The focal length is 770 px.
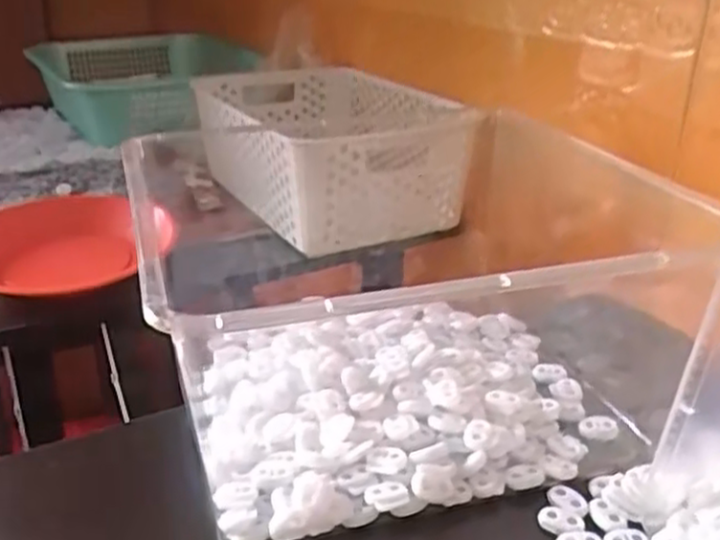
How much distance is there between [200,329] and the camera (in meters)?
0.294

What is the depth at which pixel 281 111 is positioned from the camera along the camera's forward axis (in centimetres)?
89.3

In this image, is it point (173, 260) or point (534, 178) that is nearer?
point (534, 178)

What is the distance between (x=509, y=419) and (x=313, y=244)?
289mm

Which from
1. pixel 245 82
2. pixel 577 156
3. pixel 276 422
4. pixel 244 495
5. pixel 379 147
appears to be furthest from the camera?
pixel 245 82

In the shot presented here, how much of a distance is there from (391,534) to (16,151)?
735mm

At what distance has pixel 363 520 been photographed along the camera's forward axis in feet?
1.261

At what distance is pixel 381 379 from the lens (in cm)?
46.7

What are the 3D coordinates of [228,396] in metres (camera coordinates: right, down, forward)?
(-0.082, 0.079, 0.475)

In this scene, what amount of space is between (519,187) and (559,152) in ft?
0.148

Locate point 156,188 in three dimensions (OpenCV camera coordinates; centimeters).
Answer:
(-22.7, -9.1, 84.5)

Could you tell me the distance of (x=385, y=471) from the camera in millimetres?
404

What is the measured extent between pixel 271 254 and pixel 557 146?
0.931 feet

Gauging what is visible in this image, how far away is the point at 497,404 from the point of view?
18.03 inches

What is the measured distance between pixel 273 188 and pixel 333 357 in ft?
0.881

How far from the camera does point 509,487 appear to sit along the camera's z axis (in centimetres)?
41.3

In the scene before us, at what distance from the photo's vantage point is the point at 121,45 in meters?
1.144

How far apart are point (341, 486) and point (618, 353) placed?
9.45 inches

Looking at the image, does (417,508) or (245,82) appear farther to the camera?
(245,82)

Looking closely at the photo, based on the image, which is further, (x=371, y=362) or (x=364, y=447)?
(x=371, y=362)

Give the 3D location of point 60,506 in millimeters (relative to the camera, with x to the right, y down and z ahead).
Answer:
(-152, 121, 383)

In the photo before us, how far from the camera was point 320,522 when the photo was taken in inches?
14.78

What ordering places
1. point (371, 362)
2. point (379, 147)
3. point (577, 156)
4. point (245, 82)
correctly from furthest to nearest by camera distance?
point (245, 82)
point (379, 147)
point (577, 156)
point (371, 362)
